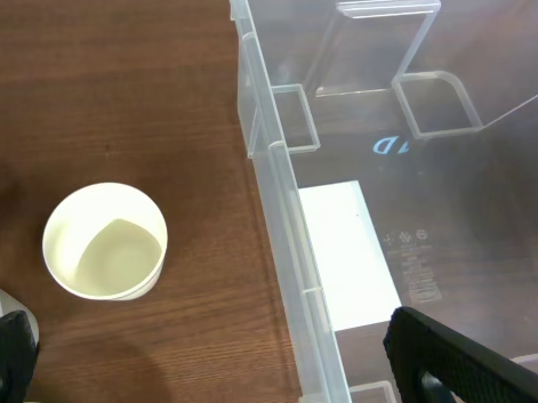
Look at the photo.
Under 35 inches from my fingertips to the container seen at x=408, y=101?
yes
